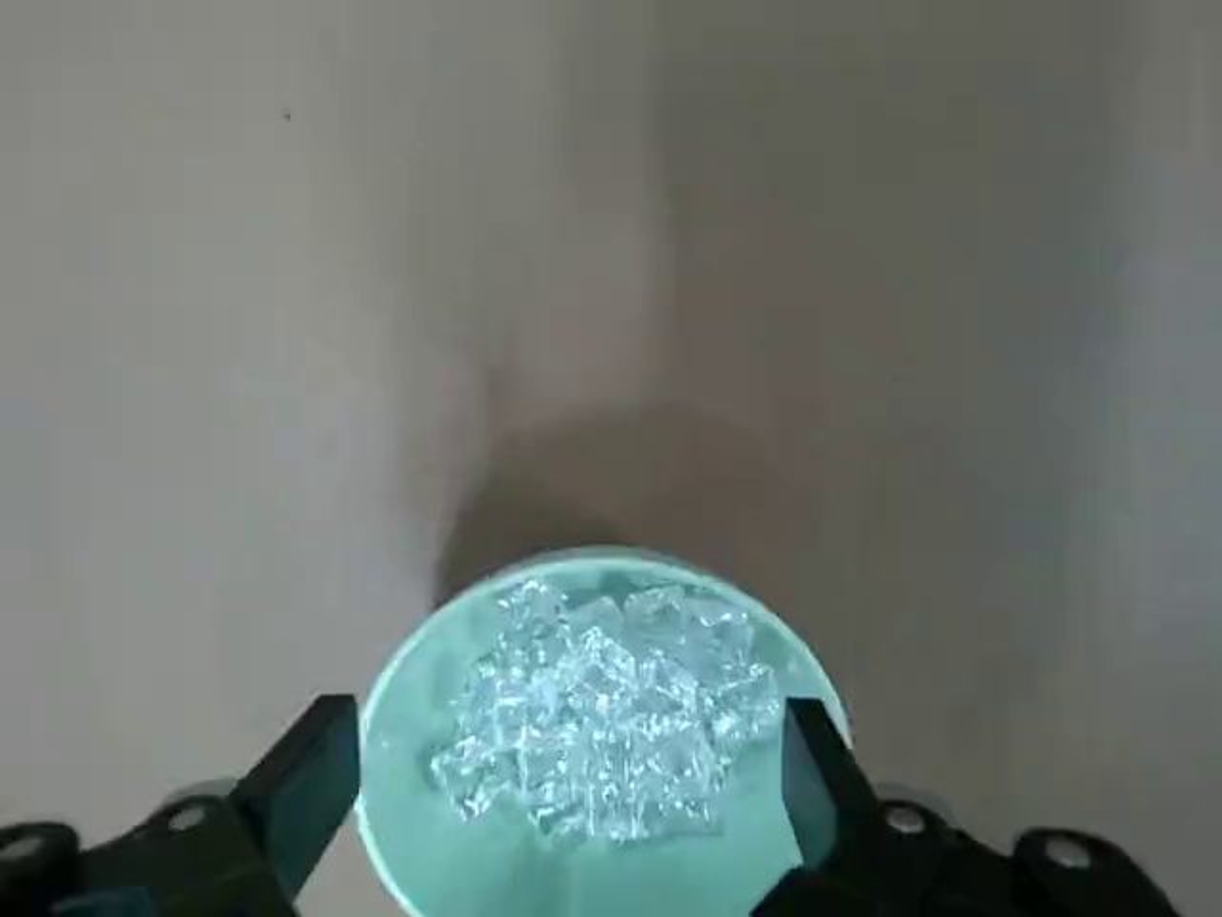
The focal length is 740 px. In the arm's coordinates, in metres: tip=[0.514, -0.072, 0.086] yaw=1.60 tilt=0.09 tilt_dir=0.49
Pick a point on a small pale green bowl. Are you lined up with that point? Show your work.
Small pale green bowl: pixel (443, 864)
Where the gripper would land: (581, 594)
Gap right in the image ≈ -0.043 m
Gap up in the image ≈ -0.082 m
Image right, in the arm's axes = (cos(yaw), sin(yaw)) = (cos(1.60), sin(1.60)) = (-0.029, 1.000)
Image up, in the arm's axes = (-sin(yaw), cos(yaw)) = (-1.000, -0.029)
Move = gap right * image right + gap up * image up = -0.043 * (-0.029, 1.000) + (-0.082) * (-1.000, -0.029) = (0.083, -0.041) m
New position = tip + move = (0.514, -0.072) + (0.083, -0.041) = (0.597, -0.113) m
Length of the move = sqrt(0.083^2 + (-0.041)^2) = 0.093 m
Lined up (within 0.02 m)? 0.093 >= 0.02, so no
